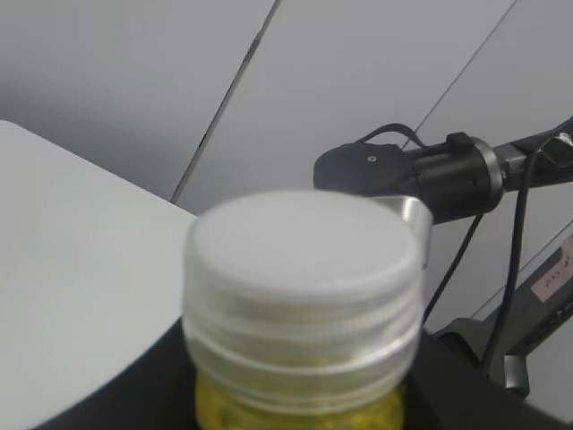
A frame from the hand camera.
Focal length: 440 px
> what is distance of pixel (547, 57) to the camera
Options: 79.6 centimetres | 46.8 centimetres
79.6 centimetres
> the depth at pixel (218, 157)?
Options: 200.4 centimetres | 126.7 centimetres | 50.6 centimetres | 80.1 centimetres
80.1 centimetres
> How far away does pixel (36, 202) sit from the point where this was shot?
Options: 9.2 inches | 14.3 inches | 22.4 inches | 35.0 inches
22.4 inches
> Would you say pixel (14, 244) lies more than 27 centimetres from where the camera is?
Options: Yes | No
Yes
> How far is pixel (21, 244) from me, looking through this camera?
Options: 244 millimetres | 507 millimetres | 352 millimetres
507 millimetres
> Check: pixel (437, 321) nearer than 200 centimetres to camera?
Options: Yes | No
Yes
